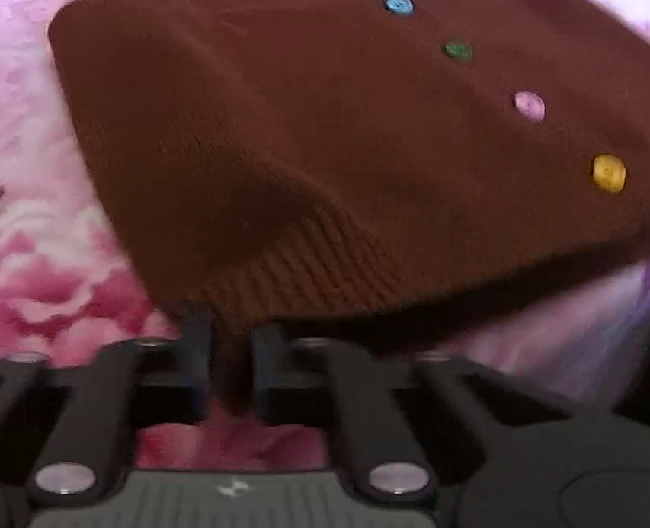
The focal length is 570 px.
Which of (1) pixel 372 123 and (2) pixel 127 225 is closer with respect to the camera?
(2) pixel 127 225

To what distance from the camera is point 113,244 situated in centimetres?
19.1

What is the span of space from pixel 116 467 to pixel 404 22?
0.335m

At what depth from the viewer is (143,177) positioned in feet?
0.651

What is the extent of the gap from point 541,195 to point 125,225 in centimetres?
16.8

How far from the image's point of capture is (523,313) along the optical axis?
20.5cm

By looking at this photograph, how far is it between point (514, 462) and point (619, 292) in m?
0.190

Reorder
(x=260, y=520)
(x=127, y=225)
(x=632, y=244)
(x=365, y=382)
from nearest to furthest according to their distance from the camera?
(x=260, y=520) → (x=365, y=382) → (x=127, y=225) → (x=632, y=244)

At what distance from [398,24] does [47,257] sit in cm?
25.6

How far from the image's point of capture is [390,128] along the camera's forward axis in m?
0.247

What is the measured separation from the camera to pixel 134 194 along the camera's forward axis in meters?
0.195

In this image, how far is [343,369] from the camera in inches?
3.75

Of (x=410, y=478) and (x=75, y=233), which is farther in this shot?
(x=75, y=233)

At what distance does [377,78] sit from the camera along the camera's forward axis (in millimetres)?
279

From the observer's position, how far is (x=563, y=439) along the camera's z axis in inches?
2.82

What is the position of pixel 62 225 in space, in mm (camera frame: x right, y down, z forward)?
(-96, -13, 195)

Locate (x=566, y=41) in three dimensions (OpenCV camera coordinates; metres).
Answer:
(0.179, -0.150, 0.361)

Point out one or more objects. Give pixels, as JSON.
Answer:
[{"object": "brown knitted vest", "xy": [319, 118]}]
